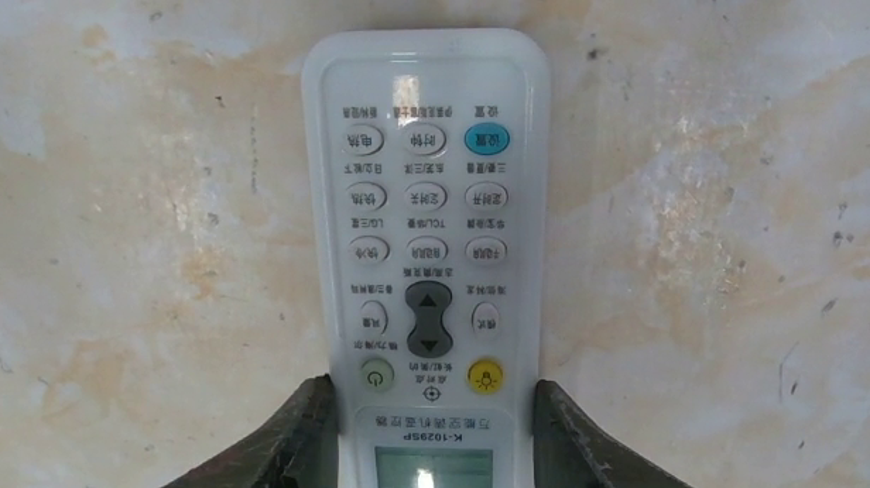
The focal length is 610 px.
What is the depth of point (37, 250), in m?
0.161
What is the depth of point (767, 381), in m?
0.160
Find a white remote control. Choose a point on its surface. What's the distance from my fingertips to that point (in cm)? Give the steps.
Where the fingertips would meet: at (438, 393), depth ≈ 14.9 cm
White remote control: at (427, 99), depth ≈ 11.7 cm
Ahead = object depth - fingertip depth = 11.7 - 14.9 = -3.2 cm
Right of the fingertips ≈ -0.1 cm
Down from the fingertips ≈ -6.1 cm
Straight-line distance = √(ahead² + right² + down²) = √((-3.2)² + (-0.1)² + (-6.1)²) = 6.9 cm
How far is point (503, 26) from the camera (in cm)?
13.2
